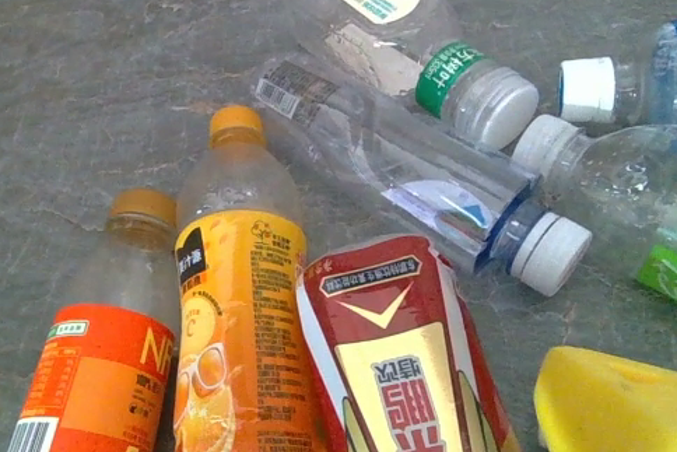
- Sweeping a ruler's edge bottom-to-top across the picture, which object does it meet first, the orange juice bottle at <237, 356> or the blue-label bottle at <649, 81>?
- The orange juice bottle
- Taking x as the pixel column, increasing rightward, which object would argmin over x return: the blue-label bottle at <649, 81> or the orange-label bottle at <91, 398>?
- The orange-label bottle
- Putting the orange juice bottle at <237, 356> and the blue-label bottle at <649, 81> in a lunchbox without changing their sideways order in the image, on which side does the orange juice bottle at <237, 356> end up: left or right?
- Left
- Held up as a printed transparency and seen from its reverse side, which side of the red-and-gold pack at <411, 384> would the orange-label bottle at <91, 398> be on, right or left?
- Right
